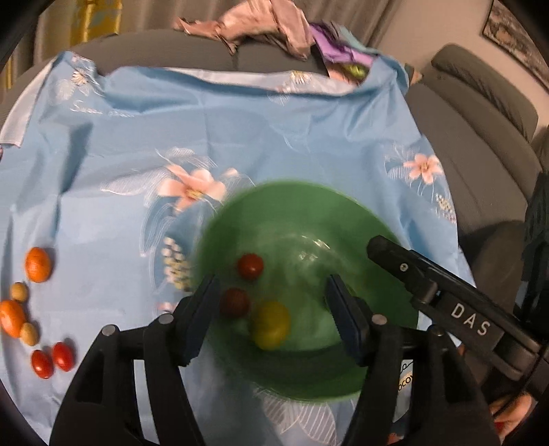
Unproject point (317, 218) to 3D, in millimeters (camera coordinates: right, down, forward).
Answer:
(51, -8, 249)

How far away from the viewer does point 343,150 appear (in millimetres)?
477

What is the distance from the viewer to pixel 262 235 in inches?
9.33

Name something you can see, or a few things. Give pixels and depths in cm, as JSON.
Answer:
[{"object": "green bowl", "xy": [375, 222], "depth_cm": 22.1}, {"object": "blue flowered cloth", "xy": [240, 137], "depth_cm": 36.7}, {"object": "yellow-green lemon", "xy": [270, 324], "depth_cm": 16.8}]

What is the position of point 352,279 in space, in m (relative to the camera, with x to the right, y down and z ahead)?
(0.094, 0.067, 0.239)

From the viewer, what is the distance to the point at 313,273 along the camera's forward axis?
242 millimetres

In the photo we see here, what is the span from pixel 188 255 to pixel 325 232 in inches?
6.36

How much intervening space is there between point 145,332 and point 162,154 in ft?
1.002

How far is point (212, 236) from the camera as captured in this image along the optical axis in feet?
0.518

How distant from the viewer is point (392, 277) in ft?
0.660

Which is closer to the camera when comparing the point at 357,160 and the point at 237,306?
the point at 237,306

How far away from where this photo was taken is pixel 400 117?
50.1 centimetres

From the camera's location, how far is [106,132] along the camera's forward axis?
290mm

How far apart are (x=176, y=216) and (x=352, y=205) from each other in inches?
7.55

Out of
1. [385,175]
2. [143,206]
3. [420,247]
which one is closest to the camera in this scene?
[143,206]

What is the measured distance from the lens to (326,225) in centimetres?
25.2

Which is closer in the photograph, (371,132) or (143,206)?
(143,206)

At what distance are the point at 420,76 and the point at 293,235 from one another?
1036mm
